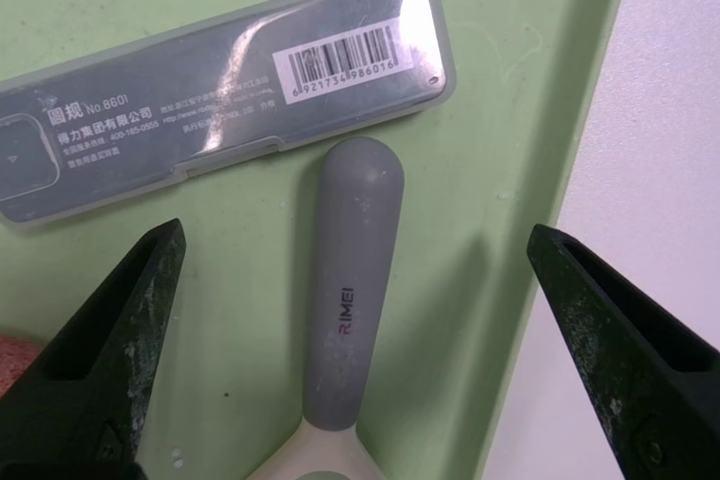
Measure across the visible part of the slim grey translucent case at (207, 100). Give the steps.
Actual size ≈ 3.5 cm
Edge pixels: (185, 27), (227, 165)
Size in the image = √((227 − 185)² + (165 − 27)²) = 144 px
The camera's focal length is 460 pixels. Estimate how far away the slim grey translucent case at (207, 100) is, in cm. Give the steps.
Distance = focal length × actual size / size in the image = 460 × 3.5 / 144 = 11.2 cm
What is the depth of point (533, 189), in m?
0.140
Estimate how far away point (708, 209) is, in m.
0.148
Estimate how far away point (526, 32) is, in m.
0.132
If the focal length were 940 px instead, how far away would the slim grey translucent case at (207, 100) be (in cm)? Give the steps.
Distance = focal length × actual size / size in the image = 940 × 3.5 / 144 = 22.8 cm
